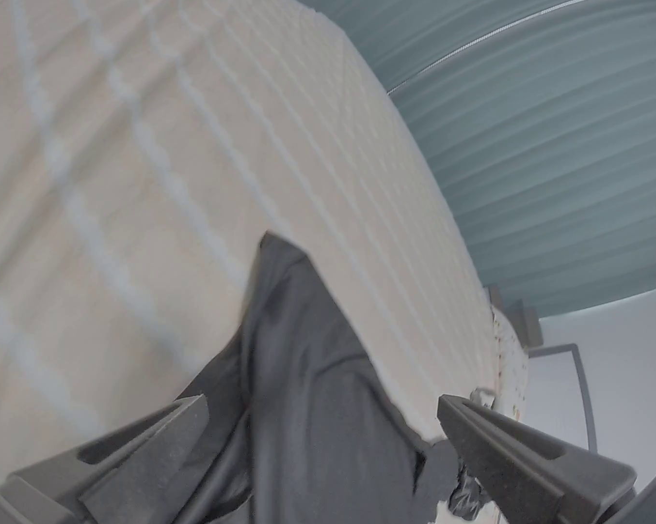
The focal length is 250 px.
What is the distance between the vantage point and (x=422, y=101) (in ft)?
3.75

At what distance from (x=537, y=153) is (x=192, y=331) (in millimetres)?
1555

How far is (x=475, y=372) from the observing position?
673mm

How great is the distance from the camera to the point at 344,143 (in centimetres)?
42.7

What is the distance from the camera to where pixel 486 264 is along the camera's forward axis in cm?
142.4

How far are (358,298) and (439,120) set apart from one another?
1.27 m

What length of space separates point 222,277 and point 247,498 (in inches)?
6.78

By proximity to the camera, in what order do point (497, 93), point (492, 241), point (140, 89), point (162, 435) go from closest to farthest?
point (162, 435), point (140, 89), point (497, 93), point (492, 241)

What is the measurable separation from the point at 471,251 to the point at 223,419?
1609 mm

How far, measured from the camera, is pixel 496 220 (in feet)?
4.17

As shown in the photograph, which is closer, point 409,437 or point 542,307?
point 409,437

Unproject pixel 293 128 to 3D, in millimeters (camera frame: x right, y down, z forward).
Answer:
(-47, -185, 324)

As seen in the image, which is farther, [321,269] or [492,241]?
[492,241]

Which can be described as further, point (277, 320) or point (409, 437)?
point (409, 437)

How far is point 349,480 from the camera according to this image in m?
0.21

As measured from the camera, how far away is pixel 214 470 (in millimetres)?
127

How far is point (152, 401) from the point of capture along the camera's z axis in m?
0.12

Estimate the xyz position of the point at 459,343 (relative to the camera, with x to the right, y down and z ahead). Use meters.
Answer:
(0.349, 0.211, 0.600)

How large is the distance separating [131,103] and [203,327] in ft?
0.65

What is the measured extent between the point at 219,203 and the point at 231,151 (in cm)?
6.5

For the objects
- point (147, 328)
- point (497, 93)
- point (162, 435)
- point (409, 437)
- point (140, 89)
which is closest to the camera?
point (162, 435)

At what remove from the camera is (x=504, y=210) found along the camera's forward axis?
4.013ft

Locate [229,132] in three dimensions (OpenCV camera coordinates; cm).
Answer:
(-10.1, -13.5, 23.5)
